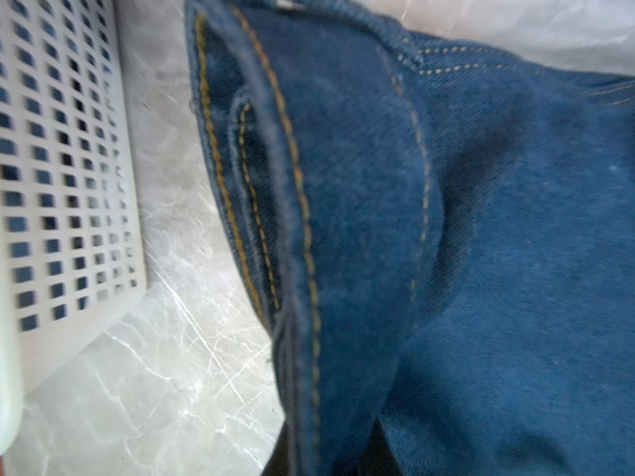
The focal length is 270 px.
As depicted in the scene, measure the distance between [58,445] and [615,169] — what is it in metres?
0.46

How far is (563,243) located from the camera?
0.360 ft

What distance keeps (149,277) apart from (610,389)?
287 mm

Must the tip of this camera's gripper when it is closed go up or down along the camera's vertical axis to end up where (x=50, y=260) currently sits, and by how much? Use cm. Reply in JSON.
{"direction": "up", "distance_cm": 3.9}

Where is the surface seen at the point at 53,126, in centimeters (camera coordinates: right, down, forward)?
(-13.3, -5.3, 14.1)

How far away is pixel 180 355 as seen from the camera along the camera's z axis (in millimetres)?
220

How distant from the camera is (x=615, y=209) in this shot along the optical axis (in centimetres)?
10.8

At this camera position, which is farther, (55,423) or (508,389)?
(55,423)

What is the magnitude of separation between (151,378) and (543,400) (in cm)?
26.8

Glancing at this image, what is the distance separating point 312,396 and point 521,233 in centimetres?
10.7

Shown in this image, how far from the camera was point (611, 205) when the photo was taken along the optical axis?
0.11m

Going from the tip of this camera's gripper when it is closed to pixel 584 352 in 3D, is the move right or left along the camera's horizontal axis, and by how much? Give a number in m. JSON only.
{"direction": "right", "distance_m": 0.115}

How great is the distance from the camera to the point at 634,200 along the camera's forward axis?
0.11 m

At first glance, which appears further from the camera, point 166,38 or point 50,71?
point 166,38

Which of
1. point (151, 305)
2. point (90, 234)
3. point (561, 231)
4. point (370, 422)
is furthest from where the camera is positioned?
point (151, 305)

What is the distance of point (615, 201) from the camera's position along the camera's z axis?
0.358 feet

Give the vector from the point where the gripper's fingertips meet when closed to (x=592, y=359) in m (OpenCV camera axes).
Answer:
(0.119, 0.001, 0.019)

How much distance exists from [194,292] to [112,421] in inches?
5.70

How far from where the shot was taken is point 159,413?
9.12 inches

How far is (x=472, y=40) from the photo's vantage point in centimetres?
14.1

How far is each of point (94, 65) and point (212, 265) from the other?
14.0 cm

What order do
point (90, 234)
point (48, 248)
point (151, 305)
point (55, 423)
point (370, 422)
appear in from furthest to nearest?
point (55, 423) → point (151, 305) → point (90, 234) → point (48, 248) → point (370, 422)

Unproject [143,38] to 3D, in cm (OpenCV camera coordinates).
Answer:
(-12.7, -13.8, 20.1)

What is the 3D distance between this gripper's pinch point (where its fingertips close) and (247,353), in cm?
12.7

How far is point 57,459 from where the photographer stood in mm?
270

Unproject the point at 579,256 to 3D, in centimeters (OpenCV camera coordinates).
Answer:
(11.4, 0.7, 11.0)

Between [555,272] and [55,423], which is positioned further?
[55,423]
